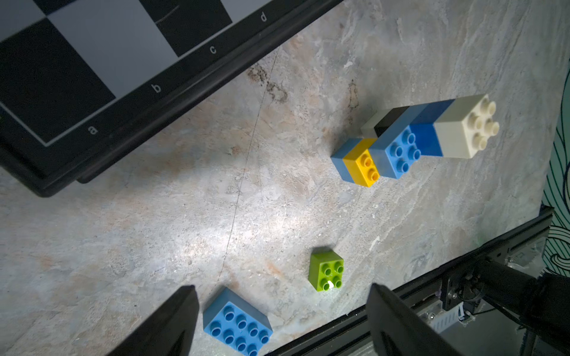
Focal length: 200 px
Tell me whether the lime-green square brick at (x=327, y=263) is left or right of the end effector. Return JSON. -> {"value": "right"}
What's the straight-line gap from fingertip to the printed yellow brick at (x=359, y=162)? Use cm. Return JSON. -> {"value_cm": 13.1}
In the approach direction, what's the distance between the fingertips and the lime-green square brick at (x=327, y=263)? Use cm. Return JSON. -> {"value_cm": 9.0}
